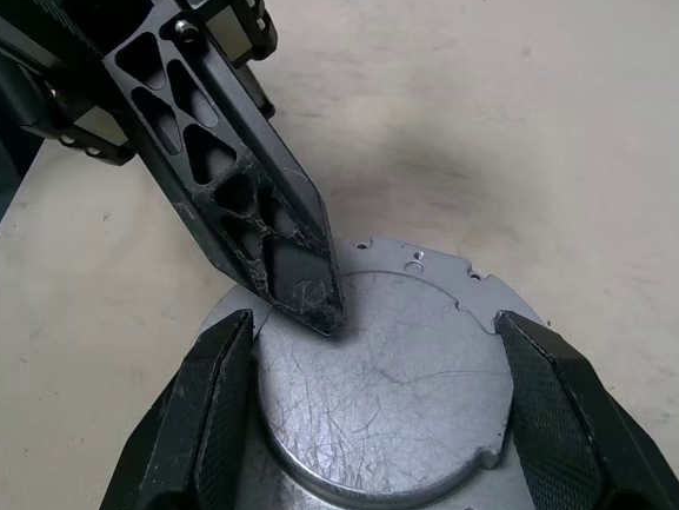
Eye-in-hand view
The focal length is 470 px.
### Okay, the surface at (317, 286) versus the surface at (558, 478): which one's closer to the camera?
surface at (558, 478)

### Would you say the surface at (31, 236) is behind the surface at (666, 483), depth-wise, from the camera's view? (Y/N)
Y

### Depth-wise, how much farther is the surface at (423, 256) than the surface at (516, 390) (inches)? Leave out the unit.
0.9

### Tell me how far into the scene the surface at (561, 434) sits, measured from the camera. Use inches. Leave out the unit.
2.9

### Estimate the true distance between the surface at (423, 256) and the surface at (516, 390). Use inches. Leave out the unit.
1.5

